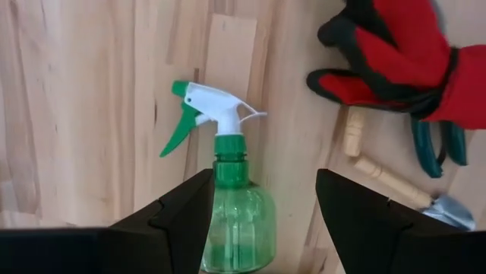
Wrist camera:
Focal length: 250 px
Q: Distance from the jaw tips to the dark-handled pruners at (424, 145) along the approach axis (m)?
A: 0.123 m ahead.
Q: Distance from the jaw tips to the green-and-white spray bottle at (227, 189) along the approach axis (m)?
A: 0.091 m ahead.
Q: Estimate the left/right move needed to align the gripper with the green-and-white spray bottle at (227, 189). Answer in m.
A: Estimate: 0.026 m left.
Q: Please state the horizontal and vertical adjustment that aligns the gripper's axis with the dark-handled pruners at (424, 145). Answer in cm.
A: To center the dark-handled pruners at (424, 145) on the tool axis, the gripper moves 16.3 cm right and 3.1 cm down.
